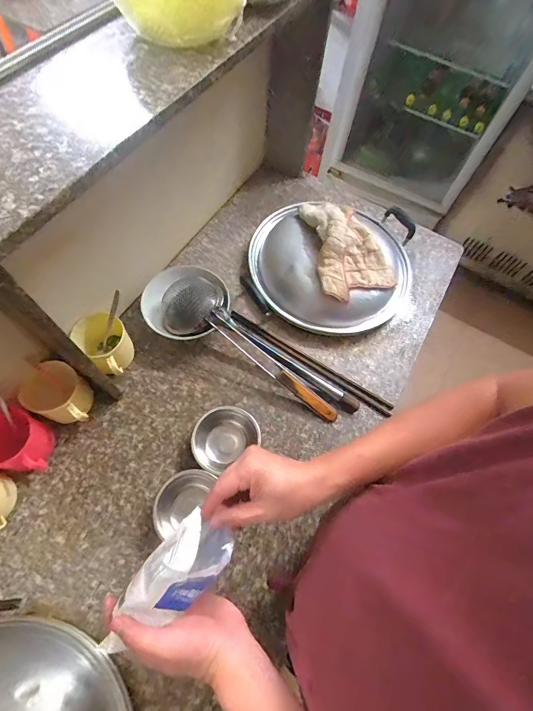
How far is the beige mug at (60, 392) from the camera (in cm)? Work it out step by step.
Edges: (19, 388), (88, 417)
Physical size ≈ 14.2 cm
Size in pixels = √((88 − 19)² + (417 − 388)²) = 75 px
Focal length ≈ 350 px
Distance from the camera = focal length × physical size ÷ size in pixels = 350 × 14.2 ÷ 75 = 66.3 cm
